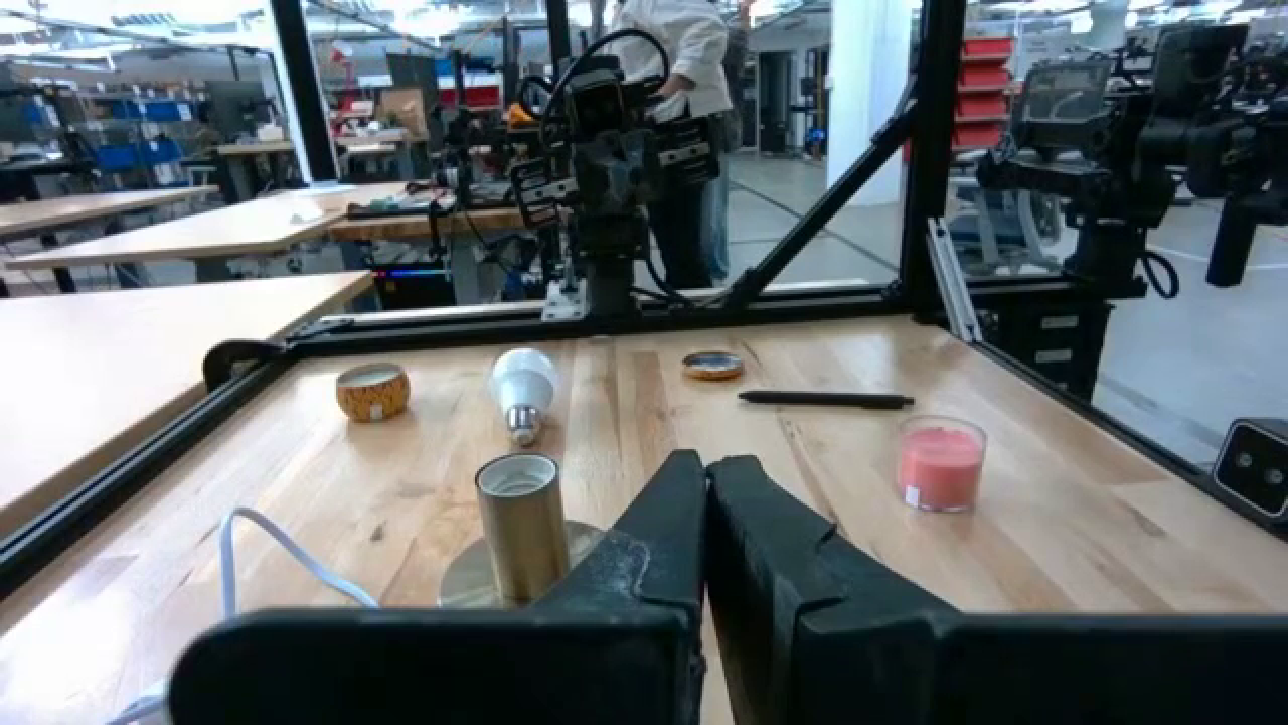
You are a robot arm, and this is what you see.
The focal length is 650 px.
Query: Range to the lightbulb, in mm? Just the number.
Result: 525
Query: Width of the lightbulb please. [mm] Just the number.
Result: 49
